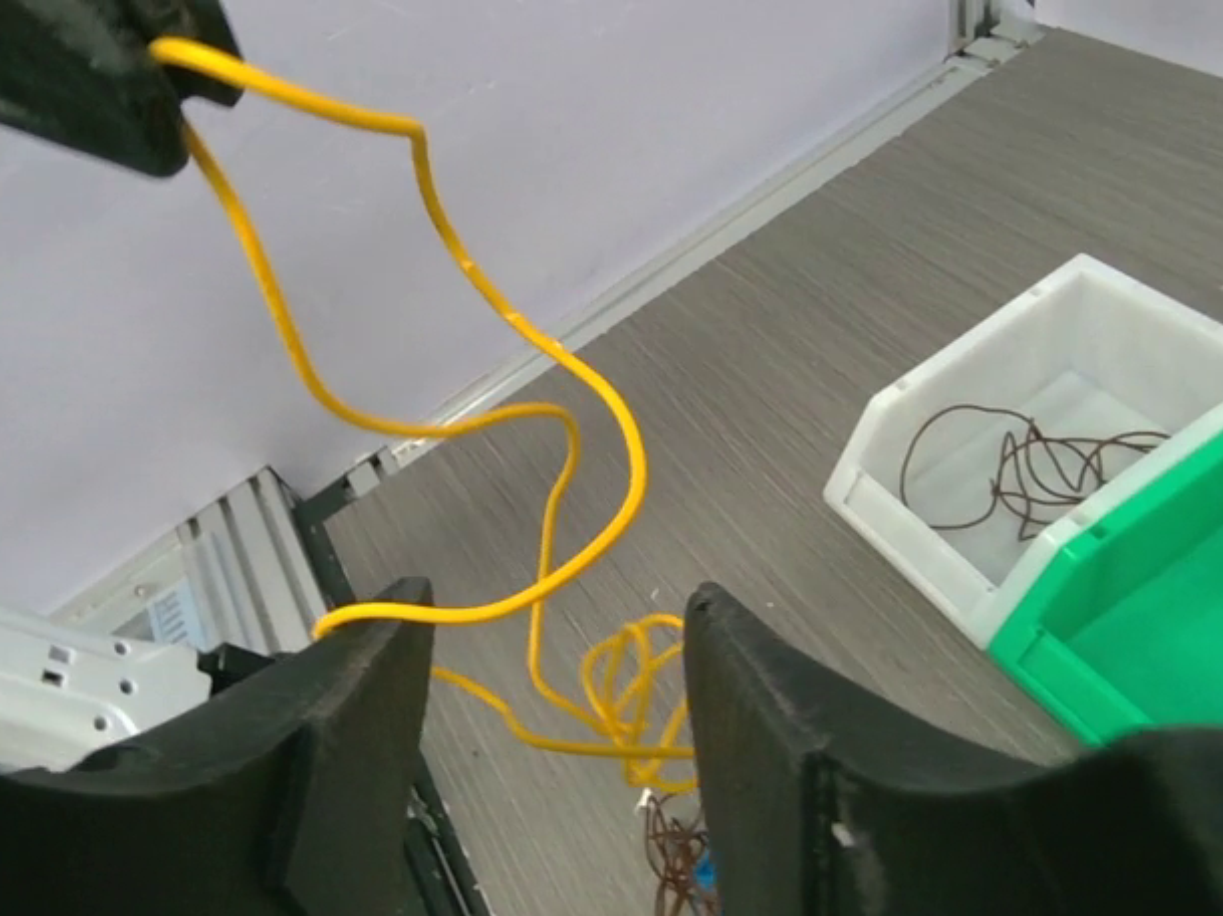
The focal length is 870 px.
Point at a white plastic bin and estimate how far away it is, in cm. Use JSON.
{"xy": [1091, 356], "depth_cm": 48.4}
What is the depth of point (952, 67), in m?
0.734
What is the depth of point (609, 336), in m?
0.667
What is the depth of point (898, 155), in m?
0.668
